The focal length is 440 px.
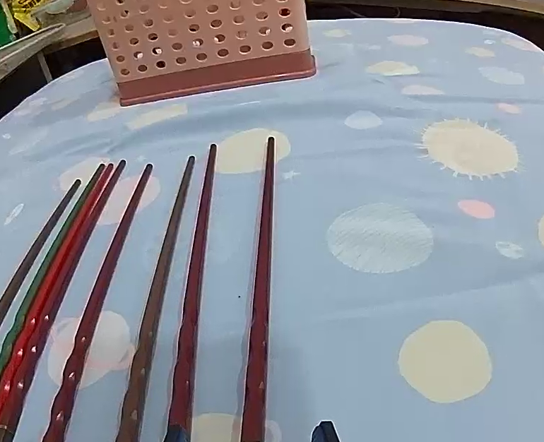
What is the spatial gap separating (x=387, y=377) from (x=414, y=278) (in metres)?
0.049

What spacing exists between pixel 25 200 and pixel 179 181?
0.129 metres

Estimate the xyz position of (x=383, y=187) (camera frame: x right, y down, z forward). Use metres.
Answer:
(0.059, -0.019, 0.228)

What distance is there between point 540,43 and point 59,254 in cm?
89.4

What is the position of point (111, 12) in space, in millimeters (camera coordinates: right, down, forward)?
(-134, -194, 341)

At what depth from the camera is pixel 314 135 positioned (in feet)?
0.917

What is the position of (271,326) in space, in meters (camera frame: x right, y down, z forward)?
(0.000, 0.041, 0.168)

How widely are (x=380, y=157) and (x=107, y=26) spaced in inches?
10.64

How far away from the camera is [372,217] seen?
210 millimetres

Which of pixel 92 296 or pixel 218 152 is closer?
pixel 92 296

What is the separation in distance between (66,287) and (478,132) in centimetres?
26.5

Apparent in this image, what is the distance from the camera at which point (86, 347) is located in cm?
17.2

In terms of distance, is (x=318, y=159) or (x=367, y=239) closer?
(x=367, y=239)

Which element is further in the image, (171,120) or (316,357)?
(171,120)

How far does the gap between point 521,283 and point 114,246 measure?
19.9cm

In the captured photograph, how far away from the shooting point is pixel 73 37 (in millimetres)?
672

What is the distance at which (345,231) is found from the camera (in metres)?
0.205

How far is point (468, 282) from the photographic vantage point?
171 mm

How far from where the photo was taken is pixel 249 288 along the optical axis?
0.186 metres

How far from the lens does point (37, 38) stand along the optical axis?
0.603 meters

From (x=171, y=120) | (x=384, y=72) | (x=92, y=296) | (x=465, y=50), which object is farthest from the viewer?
(x=465, y=50)

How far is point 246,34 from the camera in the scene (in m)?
0.356

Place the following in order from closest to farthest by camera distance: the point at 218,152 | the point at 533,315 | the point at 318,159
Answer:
the point at 533,315 < the point at 318,159 < the point at 218,152
